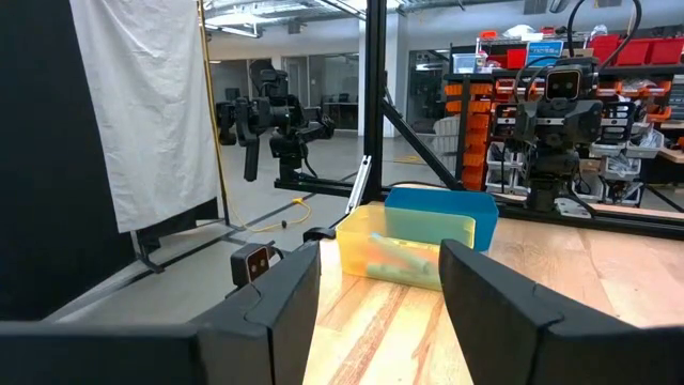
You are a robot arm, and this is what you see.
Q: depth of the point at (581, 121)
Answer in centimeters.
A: It's about 48.4 centimeters away.
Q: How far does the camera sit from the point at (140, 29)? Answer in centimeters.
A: Around 207.2 centimeters.
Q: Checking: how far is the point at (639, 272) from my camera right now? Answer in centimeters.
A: It's roughly 49.1 centimeters from the lens.
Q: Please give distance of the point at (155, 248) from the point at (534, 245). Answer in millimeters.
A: My estimate is 2427 millimeters.
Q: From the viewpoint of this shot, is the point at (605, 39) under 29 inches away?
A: No.
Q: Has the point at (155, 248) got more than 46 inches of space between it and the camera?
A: Yes.
